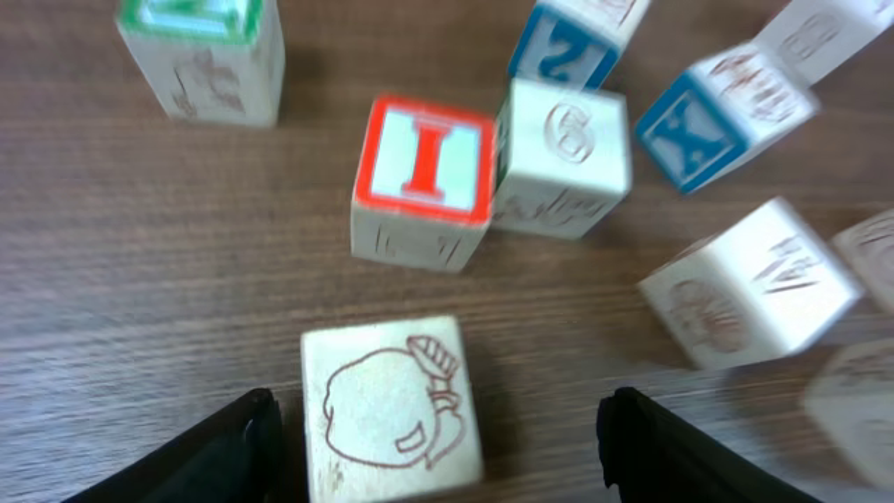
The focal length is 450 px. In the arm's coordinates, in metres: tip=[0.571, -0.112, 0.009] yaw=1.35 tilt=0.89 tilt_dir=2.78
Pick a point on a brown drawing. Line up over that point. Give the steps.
Brown drawing: at (396, 428)
Where the gripper would land: (442, 413)
Error right in the image: about -0.011 m
Error up in the image: about -0.005 m
Image right, in the arm's axes = (cos(yaw), sin(yaw)) = (cos(1.35), sin(1.35)) = (0.219, 0.976)
Image up, in the arm's axes = (-sin(yaw), cos(yaw)) = (-0.976, 0.219)
Move = error right * image right + error up * image up = -0.011 * (0.219, 0.976) + (-0.005) * (-0.976, 0.219) = (0.002, -0.012) m
New position = tip + move = (0.571, -0.112) + (0.002, -0.012) = (0.573, -0.124) m
Length of the move = sqrt(0.002^2 + (-0.012)^2) = 0.012 m
Lined up before moving (within 0.02 m)? 0.012 < 0.02, so yes
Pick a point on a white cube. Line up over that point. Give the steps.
White cube: at (563, 165)
Where the gripper would land: (442, 413)
Error right in the image: about 0.026 m
Error up in the image: about 0.055 m
Image right, in the arm's axes = (cos(yaw), sin(yaw)) = (cos(1.35), sin(1.35)) = (0.219, 0.976)
Image up, in the arm's axes = (-sin(yaw), cos(yaw)) = (-0.976, 0.219)
Move = error right * image right + error up * image up = 0.026 * (0.219, 0.976) + 0.055 * (-0.976, 0.219) = (-0.048, 0.037) m
New position = tip + move = (0.571, -0.112) + (-0.048, 0.037) = (0.523, -0.075) m
Length of the move = sqrt((-0.048)^2 + 0.037^2) = 0.061 m
Lined up before moving (within 0.02 m)? 0.061 >= 0.02, so no
